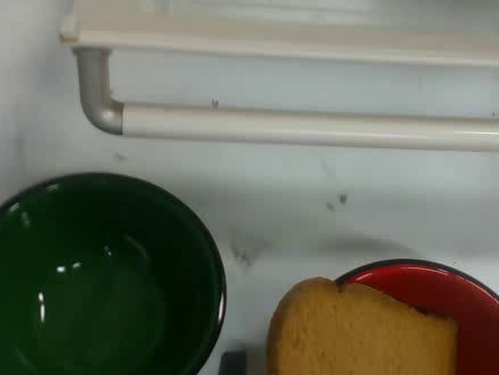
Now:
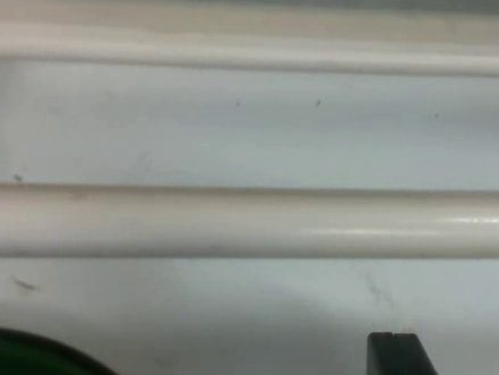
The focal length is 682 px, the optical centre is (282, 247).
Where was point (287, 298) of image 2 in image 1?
[273, 172]
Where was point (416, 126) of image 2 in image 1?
[364, 64]
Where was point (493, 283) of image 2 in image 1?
[399, 168]
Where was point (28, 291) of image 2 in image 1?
[121, 161]
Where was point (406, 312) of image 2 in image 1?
[344, 183]
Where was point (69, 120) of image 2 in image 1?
[140, 54]
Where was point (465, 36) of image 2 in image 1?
[349, 41]
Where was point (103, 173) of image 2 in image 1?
[162, 90]
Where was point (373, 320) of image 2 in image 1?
[323, 187]
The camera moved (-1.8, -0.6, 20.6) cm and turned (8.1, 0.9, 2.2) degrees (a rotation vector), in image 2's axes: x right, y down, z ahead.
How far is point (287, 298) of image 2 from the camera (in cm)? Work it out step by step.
Same point in image 1: (273, 172)
Lens distortion: small
Corrected for the turn = (273, 172) rotated by (-8.1, -0.9, -2.2) degrees = (261, 269)
Disparity in y = 269 - 298 = -29 px
Pixels from centre = 269 - 247 = 22 px
Depth = (focal length * move down - pixels from centre * move ahead) / disparity = (682 * (-0.6) - 22 * 20.6) / (-29) = (-409.2 - 453.2) / (-29) = -862.4 / (-29) = 29.7 cm
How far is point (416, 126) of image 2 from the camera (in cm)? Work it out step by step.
Same point in image 1: (364, 64)
Lens distortion: small
Corrected for the turn = (364, 64) rotated by (-8.1, -0.9, -2.2) degrees = (346, 162)
Disparity in x = 346 - 416 = -70 px
Pixels from centre = 346 - 282 = 64 px
Depth = (focal length * move right - pixels from centre * move ahead) / disparity = (682 * (-1.8) - 64 * 20.6) / (-70) = (-1227.6 - 1318.4) / (-70) = -2546 / (-70) = 36.4 cm
